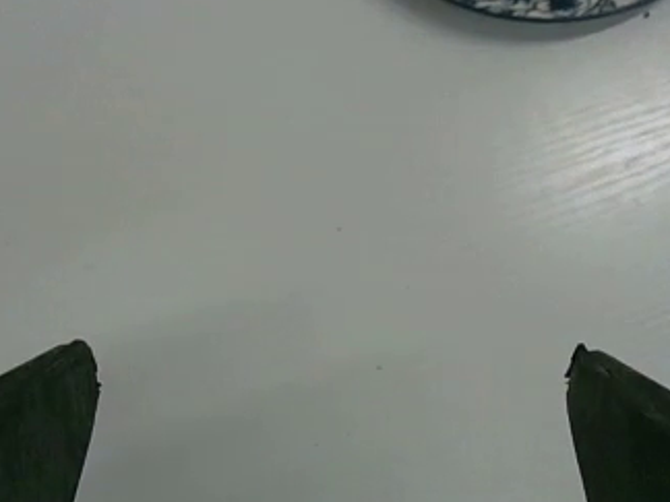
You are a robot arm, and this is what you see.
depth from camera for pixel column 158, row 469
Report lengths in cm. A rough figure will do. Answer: Approximately 40 cm
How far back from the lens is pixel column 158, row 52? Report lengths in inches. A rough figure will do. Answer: Approximately 16 in
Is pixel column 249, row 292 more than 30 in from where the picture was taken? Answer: No
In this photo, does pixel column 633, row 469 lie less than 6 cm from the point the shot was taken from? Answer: No
